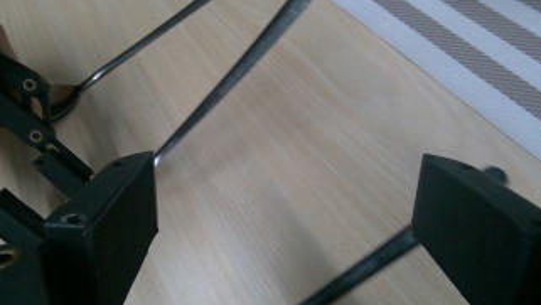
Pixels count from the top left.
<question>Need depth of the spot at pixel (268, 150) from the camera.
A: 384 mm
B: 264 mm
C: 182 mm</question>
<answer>C</answer>
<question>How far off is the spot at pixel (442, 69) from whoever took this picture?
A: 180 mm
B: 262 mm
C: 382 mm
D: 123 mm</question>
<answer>A</answer>
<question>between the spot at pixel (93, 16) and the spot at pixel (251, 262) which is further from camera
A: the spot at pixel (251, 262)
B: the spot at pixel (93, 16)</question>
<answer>B</answer>
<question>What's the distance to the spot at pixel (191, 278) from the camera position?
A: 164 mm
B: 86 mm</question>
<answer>A</answer>
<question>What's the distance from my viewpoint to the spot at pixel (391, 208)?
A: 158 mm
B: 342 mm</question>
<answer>A</answer>
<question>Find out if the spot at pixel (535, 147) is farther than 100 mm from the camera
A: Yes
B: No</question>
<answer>A</answer>
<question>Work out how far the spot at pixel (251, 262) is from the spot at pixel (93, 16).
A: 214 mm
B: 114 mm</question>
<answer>A</answer>
